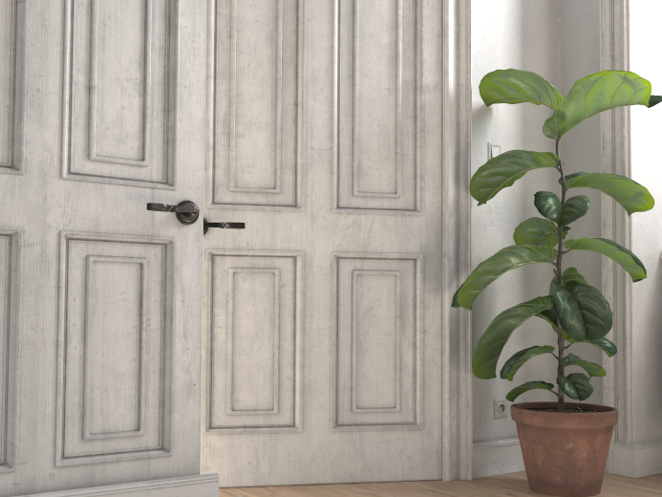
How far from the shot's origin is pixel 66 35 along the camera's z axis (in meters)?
2.56

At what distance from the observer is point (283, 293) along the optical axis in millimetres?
3285

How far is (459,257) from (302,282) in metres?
0.66

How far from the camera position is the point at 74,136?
8.46ft

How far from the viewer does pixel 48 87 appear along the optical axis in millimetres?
2520

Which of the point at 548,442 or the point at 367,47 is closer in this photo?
the point at 548,442

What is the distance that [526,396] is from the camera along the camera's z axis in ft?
12.0

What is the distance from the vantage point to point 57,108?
2.53 metres

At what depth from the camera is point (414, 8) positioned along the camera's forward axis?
11.5ft

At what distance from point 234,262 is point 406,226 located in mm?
704

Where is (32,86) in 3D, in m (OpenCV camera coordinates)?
(-0.88, -0.48, 2.49)

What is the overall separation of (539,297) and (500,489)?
2.43 ft

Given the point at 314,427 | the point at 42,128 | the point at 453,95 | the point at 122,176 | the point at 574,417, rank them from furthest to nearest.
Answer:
1. the point at 453,95
2. the point at 314,427
3. the point at 574,417
4. the point at 122,176
5. the point at 42,128

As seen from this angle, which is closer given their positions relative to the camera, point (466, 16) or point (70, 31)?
point (70, 31)

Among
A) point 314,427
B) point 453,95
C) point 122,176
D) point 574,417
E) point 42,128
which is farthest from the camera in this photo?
point 453,95

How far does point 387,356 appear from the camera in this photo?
11.0 ft

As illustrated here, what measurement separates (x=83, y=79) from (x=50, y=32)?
0.17m

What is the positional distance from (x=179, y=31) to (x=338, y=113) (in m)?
0.82

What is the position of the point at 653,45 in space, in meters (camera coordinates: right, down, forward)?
(1.40, -0.88, 3.72)

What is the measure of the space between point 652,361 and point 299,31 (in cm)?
201

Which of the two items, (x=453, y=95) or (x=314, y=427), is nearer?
(x=314, y=427)

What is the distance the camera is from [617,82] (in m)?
3.09

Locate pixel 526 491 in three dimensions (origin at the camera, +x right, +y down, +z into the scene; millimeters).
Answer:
(731, 908, 3152)
